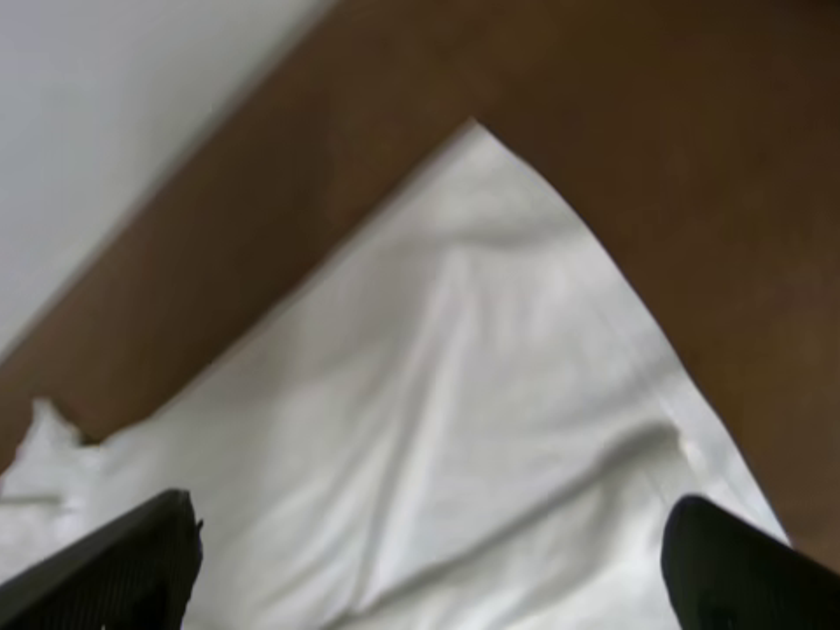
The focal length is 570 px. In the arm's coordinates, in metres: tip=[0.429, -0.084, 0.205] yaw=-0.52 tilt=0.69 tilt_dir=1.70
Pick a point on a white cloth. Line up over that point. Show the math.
White cloth: pixel (461, 366)
Spot straight below the gripper: (624, 424)
Offset right in the image ≈ -0.089 m
Offset up in the image ≈ 0.029 m
Image right, in the arm's axes = (cos(yaw), sin(yaw)) = (cos(-0.52), sin(-0.52)) = (0.868, -0.497)
Image up, in the arm's axes = (-sin(yaw), cos(yaw)) = (0.497, 0.868)
Move = offset right · image right + offset up · image up = -0.089 · (0.868, -0.497) + 0.029 · (0.497, 0.868) = (-0.063, 0.069) m
Target = tip + move = (0.429, -0.084) + (-0.063, 0.069) = (0.366, -0.015) m
Distance to move = √((-0.063)² + 0.069²) = 0.093 m
Lined up already (within 0.02 m)? 0.093 ≥ 0.02, so no
